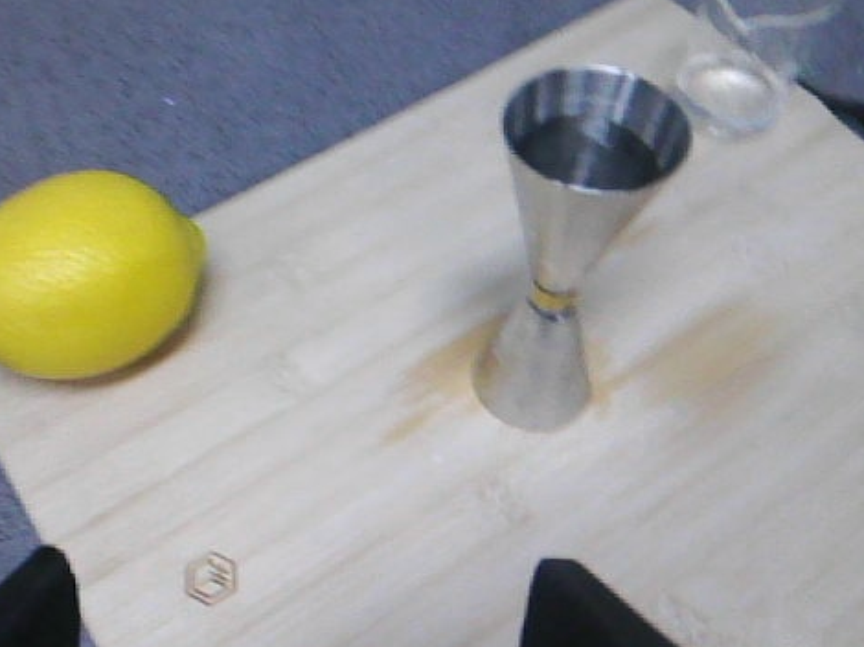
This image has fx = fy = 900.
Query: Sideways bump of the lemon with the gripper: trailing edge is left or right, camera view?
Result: Right.
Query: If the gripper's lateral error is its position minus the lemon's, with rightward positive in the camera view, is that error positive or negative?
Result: Positive.
